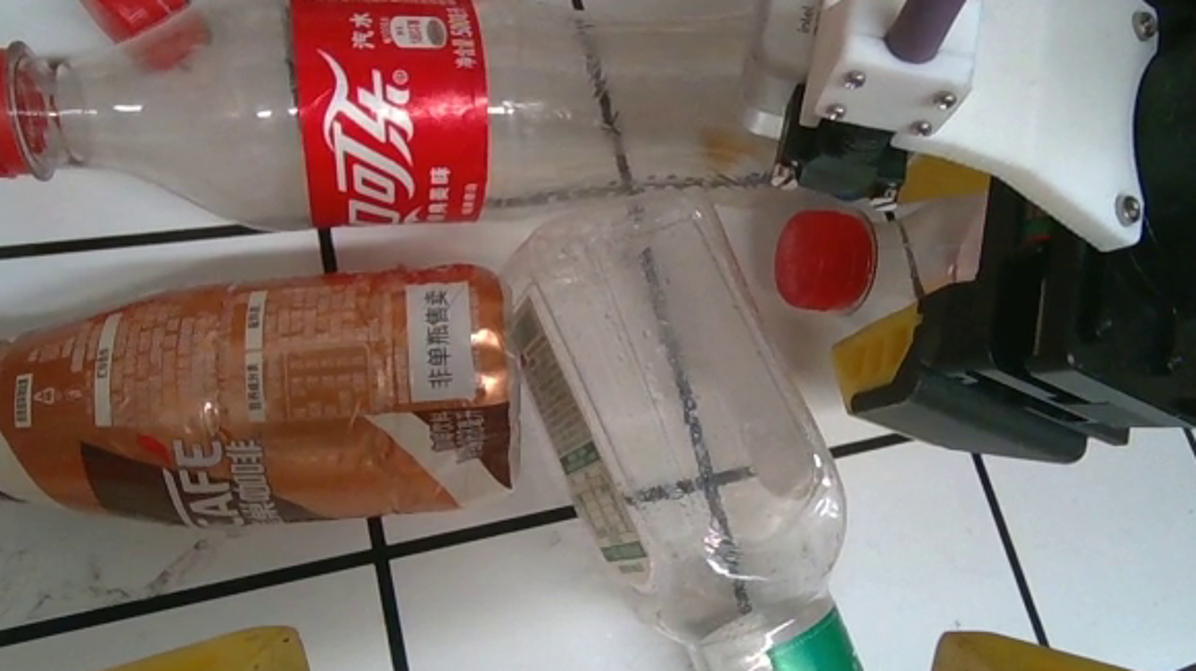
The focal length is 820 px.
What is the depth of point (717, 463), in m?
0.191
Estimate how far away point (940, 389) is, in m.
0.185
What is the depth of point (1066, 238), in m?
0.156
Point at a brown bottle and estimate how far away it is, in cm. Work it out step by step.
Pixel: (337, 397)
Edge pixels: (220, 288), (238, 525)
Size in the image = sqrt((238 - 220)**2 + (525 - 288)**2) = 238 px
True size ~ 5.3 cm
Distance from the camera = focal length * true size / size in the image = 820 * 5.3 / 238 = 18.3 cm
